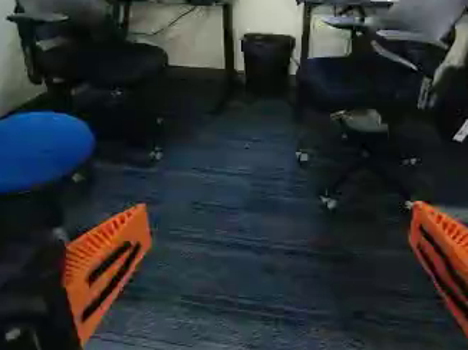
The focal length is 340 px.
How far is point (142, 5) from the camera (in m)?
2.575
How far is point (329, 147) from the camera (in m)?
1.929
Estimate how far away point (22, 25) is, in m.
1.325
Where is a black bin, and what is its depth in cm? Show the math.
Pixel: (266, 52)
Endpoints: (268, 35), (268, 95)
Span in pixels = 95 - 35 = 60 px
Actual span: about 42.6 cm
Depth = focal length * actual span / span in pixels = 340 * 42.6 / 60 = 241.4 cm
